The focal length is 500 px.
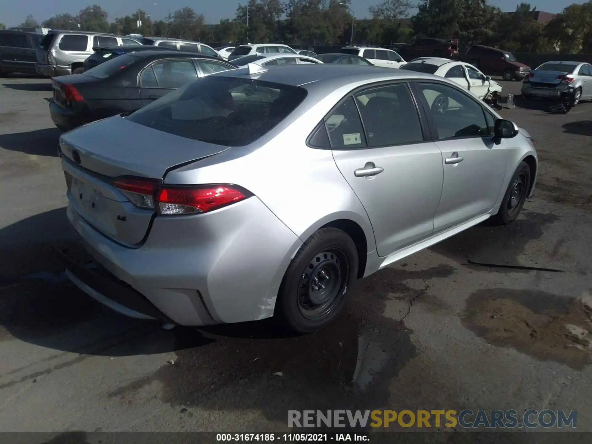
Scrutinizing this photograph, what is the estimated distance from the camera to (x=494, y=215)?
5406 millimetres

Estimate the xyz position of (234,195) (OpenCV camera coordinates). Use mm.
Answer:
(-339, -147, 2770)

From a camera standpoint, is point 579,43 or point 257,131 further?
point 579,43

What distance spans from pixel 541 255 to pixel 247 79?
134 inches

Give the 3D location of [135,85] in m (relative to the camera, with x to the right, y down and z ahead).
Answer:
(-2.46, -2.09, 7.70)

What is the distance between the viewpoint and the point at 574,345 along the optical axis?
359cm

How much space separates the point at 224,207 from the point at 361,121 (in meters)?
1.41

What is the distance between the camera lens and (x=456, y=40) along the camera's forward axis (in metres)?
36.9

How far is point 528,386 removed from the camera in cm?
312

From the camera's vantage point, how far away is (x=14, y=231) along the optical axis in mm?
4965

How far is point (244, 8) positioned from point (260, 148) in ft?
233

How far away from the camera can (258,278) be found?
9.57 ft

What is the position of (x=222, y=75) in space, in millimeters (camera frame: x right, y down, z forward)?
(-592, -1184, 4062)

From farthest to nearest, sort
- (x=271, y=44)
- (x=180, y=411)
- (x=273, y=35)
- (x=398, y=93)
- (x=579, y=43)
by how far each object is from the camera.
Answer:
(x=273, y=35)
(x=579, y=43)
(x=271, y=44)
(x=398, y=93)
(x=180, y=411)

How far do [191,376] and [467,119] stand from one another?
332 cm

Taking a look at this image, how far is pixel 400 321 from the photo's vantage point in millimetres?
3766

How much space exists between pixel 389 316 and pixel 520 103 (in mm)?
17308

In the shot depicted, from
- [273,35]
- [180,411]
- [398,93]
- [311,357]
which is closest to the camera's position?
[180,411]

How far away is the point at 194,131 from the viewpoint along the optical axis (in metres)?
3.26

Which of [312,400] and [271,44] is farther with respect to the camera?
[271,44]

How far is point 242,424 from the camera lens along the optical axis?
2.73 m

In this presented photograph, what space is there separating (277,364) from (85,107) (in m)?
5.66

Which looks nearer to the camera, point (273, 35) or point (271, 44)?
point (271, 44)
